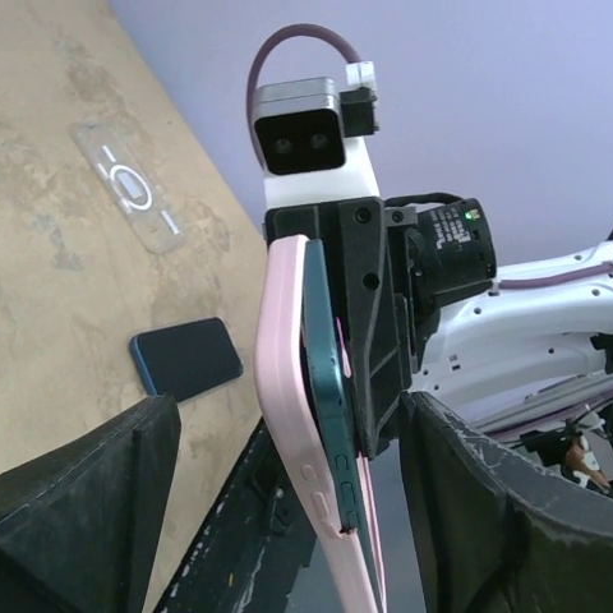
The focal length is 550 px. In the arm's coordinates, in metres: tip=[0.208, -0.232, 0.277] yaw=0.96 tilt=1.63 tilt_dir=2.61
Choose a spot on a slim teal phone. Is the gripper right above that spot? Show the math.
Slim teal phone: at (330, 385)
Going straight down, the gripper lands at: (289, 404)
Offset right in the picture ~ -0.004 m
Offset up in the picture ~ -0.004 m
Picture right, in the arm's axes = (cos(yaw), sin(yaw)) = (cos(0.96), sin(0.96)) = (0.574, 0.819)
Picture up, in the arm's axes = (-sin(yaw), cos(yaw)) = (-0.819, 0.574)
Move = offset right * picture right + offset up * picture up = -0.004 * (0.574, 0.819) + (-0.004) * (-0.819, 0.574) = (0.001, -0.006) m
Target = tip + move = (0.208, -0.232) + (0.001, -0.006) = (0.209, -0.238) m
Distance to move = sqrt(0.001**2 + (-0.006)**2) = 0.006 m
Lined up (within 0.02 m)? 0.006 < 0.02, so yes
